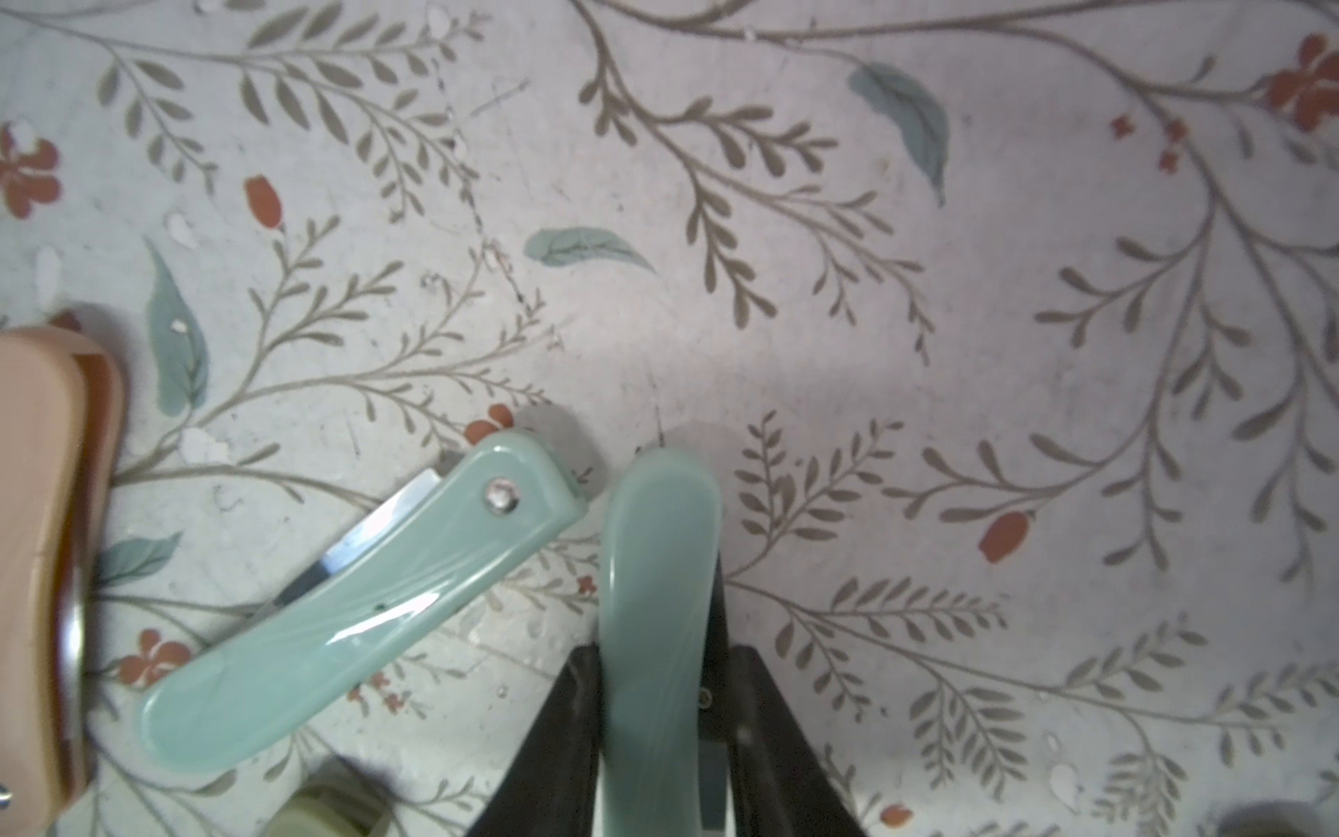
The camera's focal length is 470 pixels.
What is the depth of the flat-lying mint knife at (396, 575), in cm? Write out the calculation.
Real span ≈ 9.8 cm
Edge pixels: (156, 760), (552, 455)
Apparent span = √((552 - 156)² + (760 - 455)²) = 500 px
Distance = focal length × real span / apparent span = 470 × 9.8 / 500 = 9.2 cm
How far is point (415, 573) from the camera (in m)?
0.09
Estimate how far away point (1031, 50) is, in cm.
8.7
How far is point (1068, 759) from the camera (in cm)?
9.9
